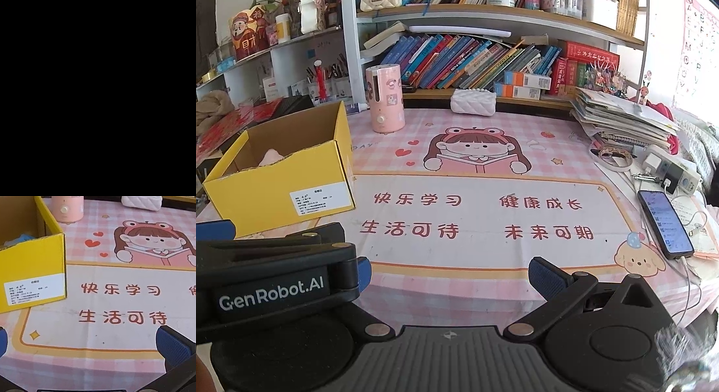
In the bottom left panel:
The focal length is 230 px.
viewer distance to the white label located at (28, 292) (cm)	32.6
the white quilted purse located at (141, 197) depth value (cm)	63.8
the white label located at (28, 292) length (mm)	89
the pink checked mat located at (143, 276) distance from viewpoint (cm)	41.2
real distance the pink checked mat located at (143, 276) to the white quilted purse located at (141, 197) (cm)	32.8
